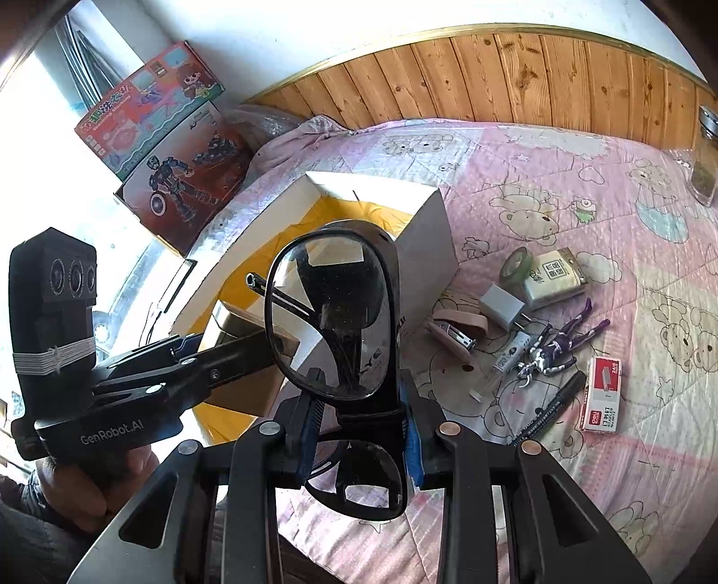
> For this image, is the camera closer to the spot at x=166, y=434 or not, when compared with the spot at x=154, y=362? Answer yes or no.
Yes
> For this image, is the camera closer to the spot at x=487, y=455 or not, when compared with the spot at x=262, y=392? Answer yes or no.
Yes
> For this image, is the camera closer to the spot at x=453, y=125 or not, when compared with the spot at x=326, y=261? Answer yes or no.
No
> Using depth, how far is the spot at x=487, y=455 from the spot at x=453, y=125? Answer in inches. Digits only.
25.3
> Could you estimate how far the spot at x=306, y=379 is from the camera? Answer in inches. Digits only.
3.8
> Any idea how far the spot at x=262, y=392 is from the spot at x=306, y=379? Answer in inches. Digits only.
2.4
